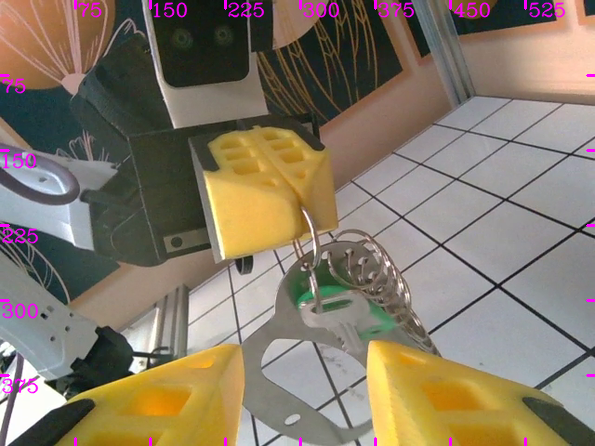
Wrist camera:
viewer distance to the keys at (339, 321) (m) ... 0.131
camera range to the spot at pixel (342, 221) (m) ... 0.636
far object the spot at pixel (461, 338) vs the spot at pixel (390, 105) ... spot at pixel (390, 105)
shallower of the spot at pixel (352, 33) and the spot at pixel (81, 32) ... spot at pixel (81, 32)
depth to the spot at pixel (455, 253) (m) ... 0.438
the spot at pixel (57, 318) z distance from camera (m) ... 0.416
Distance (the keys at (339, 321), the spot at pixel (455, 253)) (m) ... 0.354
